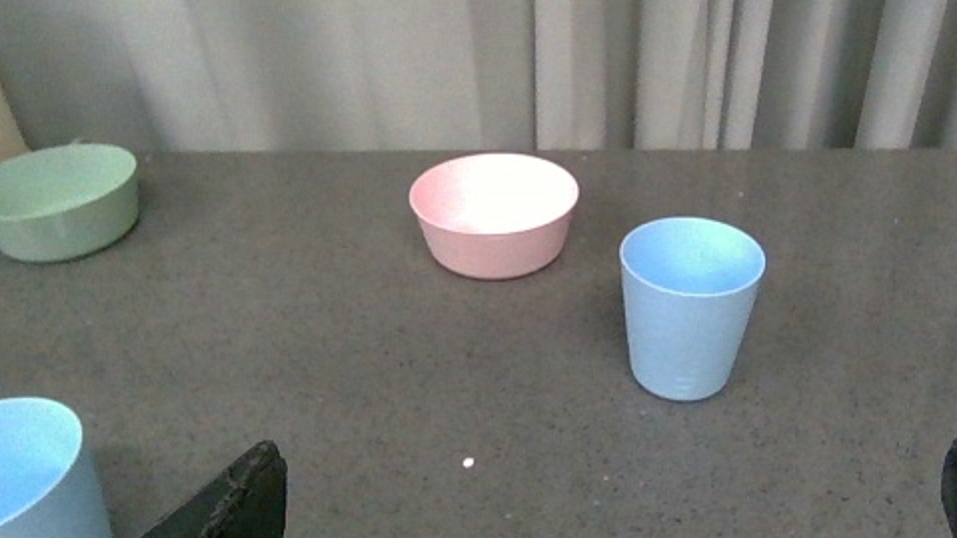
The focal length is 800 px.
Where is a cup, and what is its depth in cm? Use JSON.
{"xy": [690, 271], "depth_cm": 47.3}
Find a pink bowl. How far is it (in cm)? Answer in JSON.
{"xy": [494, 211], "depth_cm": 63.8}
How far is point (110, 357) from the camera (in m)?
0.49
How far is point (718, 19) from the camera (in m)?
0.66
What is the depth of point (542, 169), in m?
0.63
